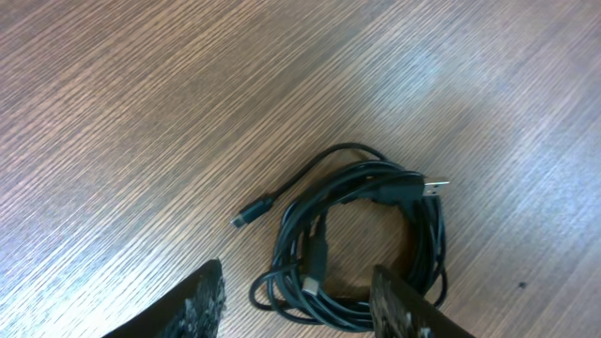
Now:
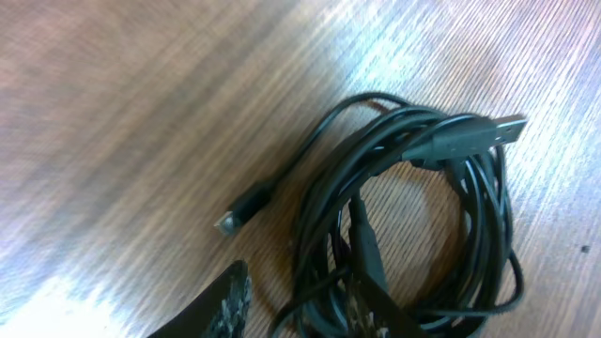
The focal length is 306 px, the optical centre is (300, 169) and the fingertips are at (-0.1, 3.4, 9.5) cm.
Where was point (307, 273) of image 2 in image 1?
[277, 264]
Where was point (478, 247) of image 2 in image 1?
[417, 266]
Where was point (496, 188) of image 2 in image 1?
[435, 225]
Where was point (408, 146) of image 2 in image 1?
[360, 190]
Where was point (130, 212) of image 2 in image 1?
[180, 205]
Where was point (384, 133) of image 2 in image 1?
[349, 177]
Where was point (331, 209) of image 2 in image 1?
[301, 225]
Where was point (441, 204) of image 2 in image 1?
[397, 230]
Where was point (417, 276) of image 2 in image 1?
[368, 279]
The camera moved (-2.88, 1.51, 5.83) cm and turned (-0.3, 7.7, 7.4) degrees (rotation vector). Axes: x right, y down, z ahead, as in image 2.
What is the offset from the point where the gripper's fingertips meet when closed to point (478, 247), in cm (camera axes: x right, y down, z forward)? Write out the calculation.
Same point in image 1: (417, 266)
Lens distortion: small
Without the rotation = (417, 266) rotated by (0.3, -7.7, -7.4) degrees = (383, 248)
Disparity in x = 383 - 478 = -95 px
Pixels from centre = 383 - 300 = 83 px
Depth = (focal length * move right - pixels from centre * move ahead) / disparity = (306 * (-2.88) - 83 * 5.83) / (-95) = (-881.28 - 483.89) / (-95) = -1365.17 / (-95) = 14.4 cm
Right of the camera = (x - centre x) * depth / focal length = (478 - 300) * 14.4 / 306 = 8.4 cm
Down from the camera = (y - centre y) * depth / focal length = (247 - 169) * 14.4 / 306 = 3.7 cm
Offset = (right, down, depth) - fingertips = (8.4, 3.7, 14.4) - (-0.1, 3.4, 9.5) = (8.5, 0.3, 4.9) cm
If I closed now, would that point be between the fingertips? no
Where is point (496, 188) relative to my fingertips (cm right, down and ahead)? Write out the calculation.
Same point in image 1: (435, 225)
Lens distortion: small
Without the rotation = (435, 225) rotated by (0.3, -7.7, -7.4) degrees = (394, 206)
Disparity in x = 394 - 496 = -102 px
Pixels from centre = 394 - 300 = 94 px
Depth = (focal length * move right - pixels from centre * move ahead) / disparity = (306 * (-2.88) - 94 * 5.83) / (-102) = (-881.28 - 548.02) / (-102) = -1429.3 / (-102) = 14.0 cm
Right of the camera = (x - centre x) * depth / focal length = (496 - 300) * 14.0 / 306 = 9.0 cm
Down from the camera = (y - centre y) * depth / focal length = (188 - 169) * 14.0 / 306 = 0.9 cm
Offset = (right, down, depth) - fingertips = (9.0, 0.9, 14.0) - (-0.1, 3.4, 9.5) = (9.1, -2.5, 4.5) cm
If I closed now, would that point be between the fingertips? no
